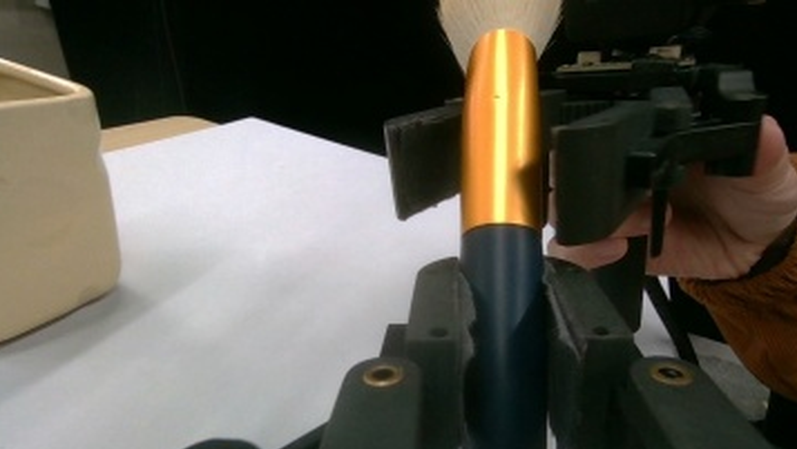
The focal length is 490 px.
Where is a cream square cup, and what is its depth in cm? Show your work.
Location: (50, 253)
Opposite edges: (50, 77), (50, 320)
Apparent size = 320 − 77 = 243 px
Real size ≈ 11.5 cm
Depth = focal length × real size ÷ apparent size = 490 × 11.5 ÷ 243 = 23.2 cm
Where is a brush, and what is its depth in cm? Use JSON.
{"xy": [496, 30], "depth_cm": 9.5}
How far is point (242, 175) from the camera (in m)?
0.435
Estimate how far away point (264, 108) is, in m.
1.076
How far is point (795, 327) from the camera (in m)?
0.231
